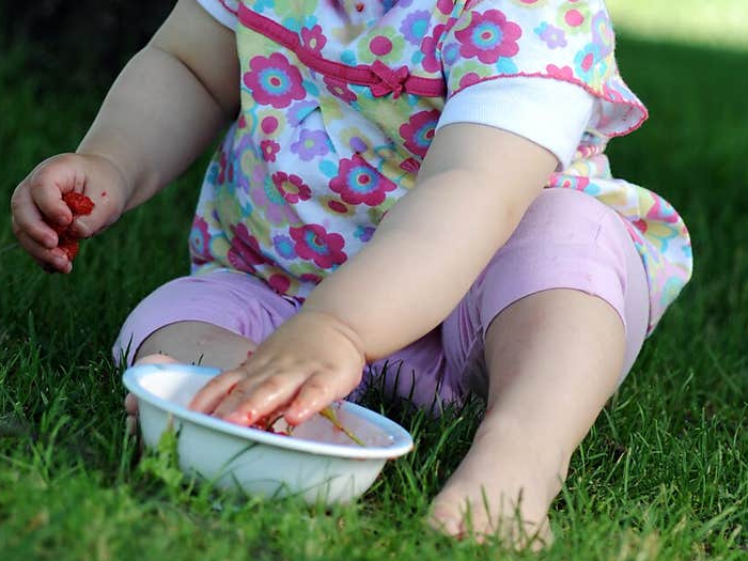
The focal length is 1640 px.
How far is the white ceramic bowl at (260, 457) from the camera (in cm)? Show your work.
Edge pixels: (121, 379), (410, 452)
Physical size ≈ 29.3 cm
Apparent size = √((410 − 121)² + (452 − 379)²) = 298 px
Distance from the camera = focal length × physical size ÷ apparent size = 1640 × 29.3 ÷ 298 = 161.2 cm
